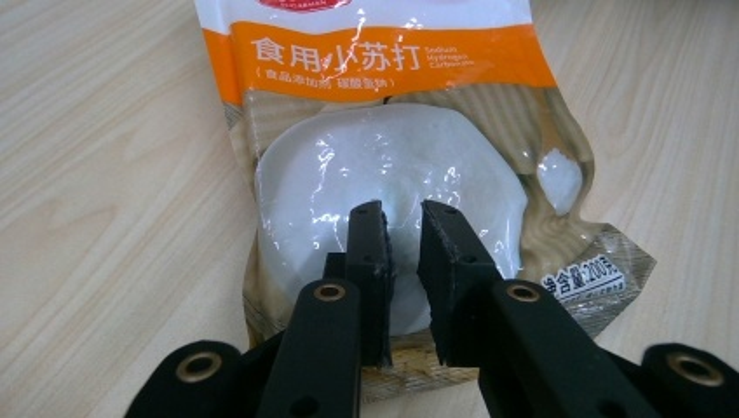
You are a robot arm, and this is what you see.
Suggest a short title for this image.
Gripper Above a Baking Soda Packet
Find the depth of the spot at (605, 51). Use a full sentence.
The spot at (605, 51) has a depth from the camera of 20.8 centimeters.
Which of the spot at (490, 371) and the spot at (379, 94) is the camera farther from? Use a full sentence.
Of the spot at (490, 371) and the spot at (379, 94), the camera is farther from the spot at (379, 94).
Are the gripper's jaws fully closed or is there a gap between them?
The jaws are slightly open, with a gap between them.
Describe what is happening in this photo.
A black two-fingered gripper is positioned over a plastic packet with Chinese printing and an orange band. The packet lies on a pale wood-grain surface, and white contents show through its clear middle.
Tell me if the pouch at (393, 157) is nearer to the camera than 20 centimeters.
Yes
